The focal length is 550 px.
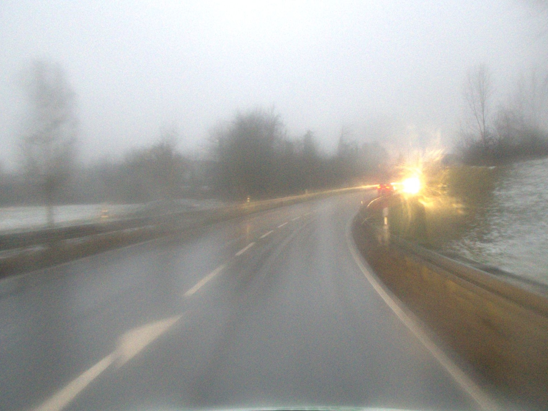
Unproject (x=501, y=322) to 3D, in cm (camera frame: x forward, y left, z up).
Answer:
(737, -307, -151)

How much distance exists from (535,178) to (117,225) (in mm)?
18734

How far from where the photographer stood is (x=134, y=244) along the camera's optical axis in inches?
682

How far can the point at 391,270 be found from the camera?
13052 millimetres

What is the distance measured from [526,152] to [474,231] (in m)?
8.38

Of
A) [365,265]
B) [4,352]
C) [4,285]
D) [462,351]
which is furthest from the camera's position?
[365,265]

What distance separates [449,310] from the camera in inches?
327

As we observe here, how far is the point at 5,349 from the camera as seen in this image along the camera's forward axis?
5683 mm

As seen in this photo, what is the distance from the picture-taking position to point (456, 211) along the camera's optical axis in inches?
1098

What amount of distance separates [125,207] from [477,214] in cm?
1639

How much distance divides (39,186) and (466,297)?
17.8m

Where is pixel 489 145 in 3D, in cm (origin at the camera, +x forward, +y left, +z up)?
(4939, -1946, 517)

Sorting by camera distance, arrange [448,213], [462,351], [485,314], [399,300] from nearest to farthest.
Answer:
1. [462,351]
2. [485,314]
3. [399,300]
4. [448,213]

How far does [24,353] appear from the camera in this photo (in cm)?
550

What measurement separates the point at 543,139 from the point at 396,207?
19.1 meters

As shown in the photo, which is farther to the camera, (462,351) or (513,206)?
(513,206)

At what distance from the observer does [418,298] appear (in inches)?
358

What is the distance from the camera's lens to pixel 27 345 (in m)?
5.64

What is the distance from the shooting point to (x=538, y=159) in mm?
26266

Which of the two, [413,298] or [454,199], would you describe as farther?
[454,199]

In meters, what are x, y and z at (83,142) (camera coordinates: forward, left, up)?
(22.05, 7.52, 2.36)

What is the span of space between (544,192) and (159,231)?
1678 cm

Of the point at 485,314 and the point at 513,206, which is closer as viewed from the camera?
the point at 485,314
